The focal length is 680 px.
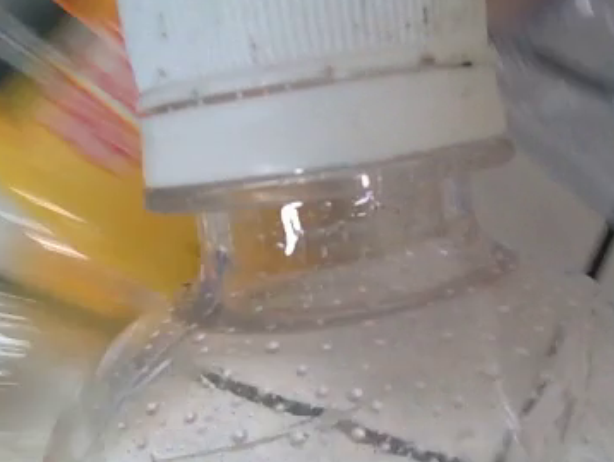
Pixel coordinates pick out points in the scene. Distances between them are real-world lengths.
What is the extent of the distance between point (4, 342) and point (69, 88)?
85mm

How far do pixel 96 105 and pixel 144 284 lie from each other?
0.090 ft

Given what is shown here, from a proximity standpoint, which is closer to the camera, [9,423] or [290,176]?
[290,176]

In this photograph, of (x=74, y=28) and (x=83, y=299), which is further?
(x=83, y=299)

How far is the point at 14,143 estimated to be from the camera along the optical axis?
0.342 feet

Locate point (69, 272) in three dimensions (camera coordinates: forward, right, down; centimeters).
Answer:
(16.4, -5.5, 1.0)

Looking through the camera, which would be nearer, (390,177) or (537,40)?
(390,177)

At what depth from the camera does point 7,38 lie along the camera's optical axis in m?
0.111

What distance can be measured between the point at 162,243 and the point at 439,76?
0.174ft

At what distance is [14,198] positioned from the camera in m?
0.104

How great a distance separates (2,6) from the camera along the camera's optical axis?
0.383ft

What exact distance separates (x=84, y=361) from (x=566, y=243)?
0.120 meters

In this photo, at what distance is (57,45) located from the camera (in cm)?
10.6

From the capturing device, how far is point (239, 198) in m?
0.074

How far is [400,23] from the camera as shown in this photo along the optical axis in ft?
0.236

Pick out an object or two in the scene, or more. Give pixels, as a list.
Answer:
- clear bottle (379, 449)

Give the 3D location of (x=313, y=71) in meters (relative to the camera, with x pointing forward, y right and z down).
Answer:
(0.070, 0.001, -0.016)

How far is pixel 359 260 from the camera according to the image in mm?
74
